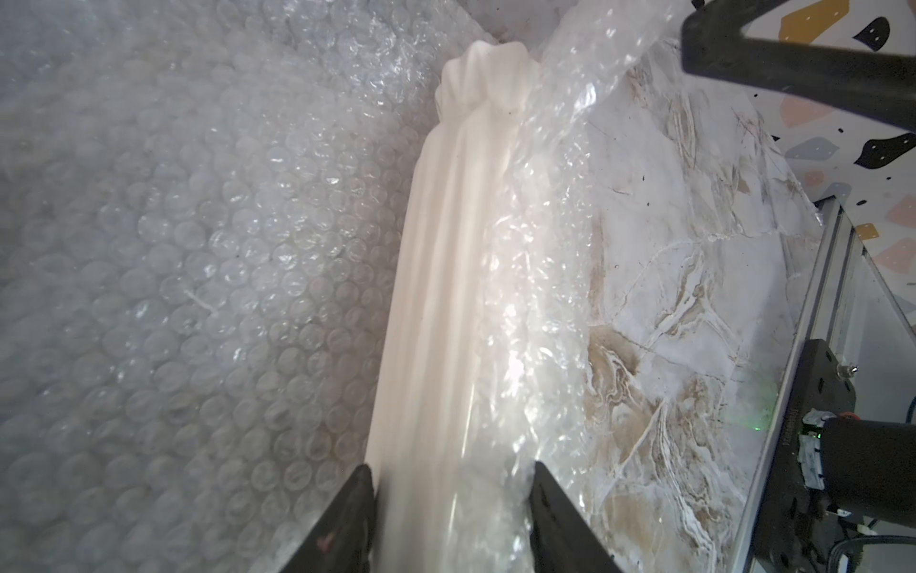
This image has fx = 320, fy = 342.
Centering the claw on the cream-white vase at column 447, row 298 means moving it 0.2 cm to the left and 4.3 cm up.
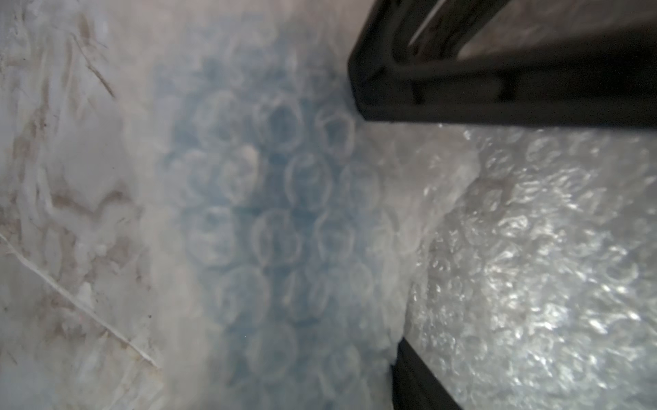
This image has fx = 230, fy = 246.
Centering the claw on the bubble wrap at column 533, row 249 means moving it 7.0 cm to the right and 4.2 cm up.
